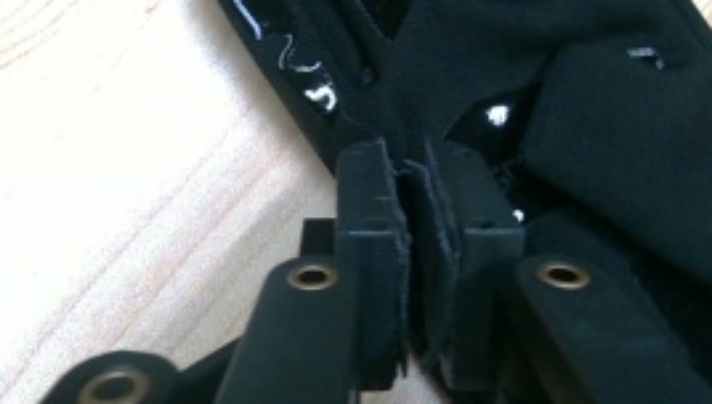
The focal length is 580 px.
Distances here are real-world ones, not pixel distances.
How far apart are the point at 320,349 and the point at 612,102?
0.274 feet

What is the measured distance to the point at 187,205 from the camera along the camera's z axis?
4.33 inches

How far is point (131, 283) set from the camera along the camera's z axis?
0.105 meters

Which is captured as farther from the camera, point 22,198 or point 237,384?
point 22,198

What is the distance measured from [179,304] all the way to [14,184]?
3.8 centimetres

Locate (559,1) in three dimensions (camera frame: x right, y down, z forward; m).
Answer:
(0.044, -0.043, 0.123)

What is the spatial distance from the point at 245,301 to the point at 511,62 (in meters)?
0.070

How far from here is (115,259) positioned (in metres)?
0.106

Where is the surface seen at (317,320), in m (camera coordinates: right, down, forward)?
(-0.004, 0.014, 0.067)

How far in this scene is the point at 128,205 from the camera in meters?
0.109

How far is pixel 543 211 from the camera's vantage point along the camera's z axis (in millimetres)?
107

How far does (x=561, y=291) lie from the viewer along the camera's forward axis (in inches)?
2.75

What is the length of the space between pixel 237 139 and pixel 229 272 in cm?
2.7

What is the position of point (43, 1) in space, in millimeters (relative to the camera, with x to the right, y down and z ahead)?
(-64, -41, 119)

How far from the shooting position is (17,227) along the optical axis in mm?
105

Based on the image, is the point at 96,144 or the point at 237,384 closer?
the point at 237,384

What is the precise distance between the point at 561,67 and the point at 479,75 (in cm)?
1.8

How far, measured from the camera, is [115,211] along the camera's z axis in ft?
0.355

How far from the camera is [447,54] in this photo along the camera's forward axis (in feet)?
0.368

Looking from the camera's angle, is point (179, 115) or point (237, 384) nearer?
point (237, 384)
